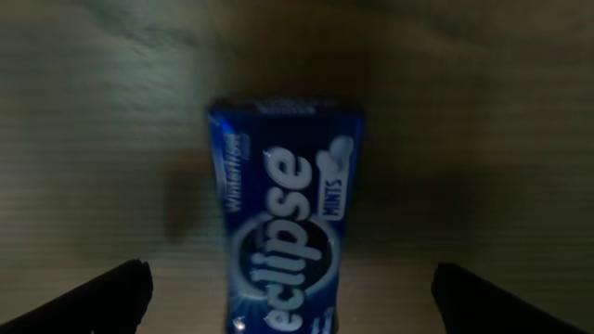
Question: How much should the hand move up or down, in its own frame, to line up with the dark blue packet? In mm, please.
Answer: The TCP, moving up or down in the tool frame to center on the dark blue packet, needs to go 45 millimeters up.

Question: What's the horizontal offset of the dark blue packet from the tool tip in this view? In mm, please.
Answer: The lateral move that lines the hand up with the dark blue packet is 3 millimeters to the left.

